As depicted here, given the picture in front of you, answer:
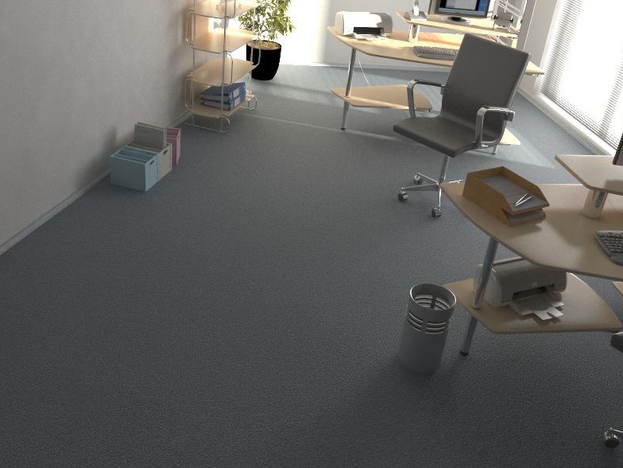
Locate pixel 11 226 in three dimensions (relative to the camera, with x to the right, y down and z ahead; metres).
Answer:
(-1.62, -0.04, 3.82)

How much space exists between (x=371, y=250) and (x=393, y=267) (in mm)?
202

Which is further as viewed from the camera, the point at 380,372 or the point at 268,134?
the point at 268,134

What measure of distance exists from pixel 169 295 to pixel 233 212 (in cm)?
96

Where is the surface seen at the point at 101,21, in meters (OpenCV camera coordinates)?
(-1.25, -1.26, 4.19)

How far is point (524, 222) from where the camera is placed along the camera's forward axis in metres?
3.07

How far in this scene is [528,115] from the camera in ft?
21.5

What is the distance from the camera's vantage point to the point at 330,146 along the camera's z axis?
5.45 m

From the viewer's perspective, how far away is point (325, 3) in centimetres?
692

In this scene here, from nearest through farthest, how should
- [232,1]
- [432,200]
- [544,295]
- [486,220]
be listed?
1. [486,220]
2. [544,295]
3. [432,200]
4. [232,1]

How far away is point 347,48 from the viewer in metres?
7.19

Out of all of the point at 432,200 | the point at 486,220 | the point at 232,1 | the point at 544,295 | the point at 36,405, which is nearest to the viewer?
the point at 36,405

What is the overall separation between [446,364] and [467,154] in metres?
2.63

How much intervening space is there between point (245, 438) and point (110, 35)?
8.86 feet

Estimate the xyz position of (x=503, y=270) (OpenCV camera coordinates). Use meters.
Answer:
(0.90, 0.17, 3.29)

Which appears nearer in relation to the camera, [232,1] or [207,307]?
[207,307]

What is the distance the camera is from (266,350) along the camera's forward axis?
329cm

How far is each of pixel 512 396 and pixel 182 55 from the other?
11.6 ft

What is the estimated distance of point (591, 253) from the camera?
2.90 meters

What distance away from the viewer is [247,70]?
5614 millimetres

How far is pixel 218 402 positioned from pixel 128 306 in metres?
0.79

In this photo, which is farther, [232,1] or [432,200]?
[232,1]

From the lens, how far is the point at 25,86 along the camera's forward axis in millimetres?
3659
